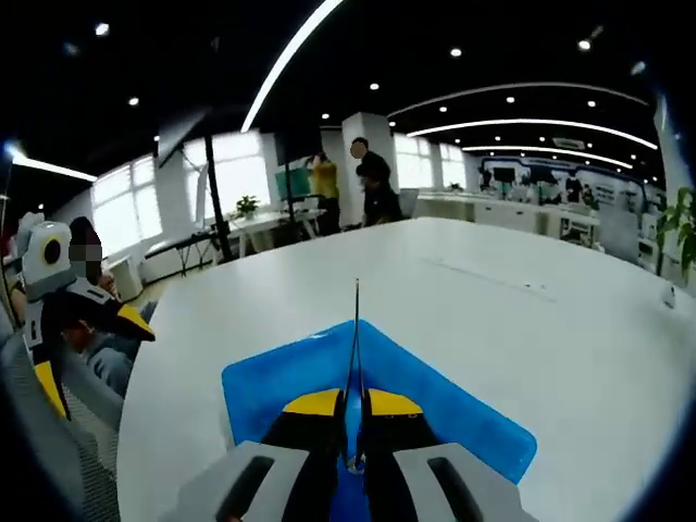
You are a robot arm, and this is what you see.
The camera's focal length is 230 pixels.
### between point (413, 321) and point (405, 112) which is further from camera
point (405, 112)

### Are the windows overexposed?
Yes, they look washed out

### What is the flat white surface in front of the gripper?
A tabletop

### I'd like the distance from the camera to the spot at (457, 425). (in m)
~0.105 m

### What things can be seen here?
A white table, a blue tray-like object, gripper jaws with yellow parts, people, plants, desks, windows and ceiling lights.

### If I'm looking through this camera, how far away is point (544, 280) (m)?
~0.325 m

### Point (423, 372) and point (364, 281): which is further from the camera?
point (364, 281)

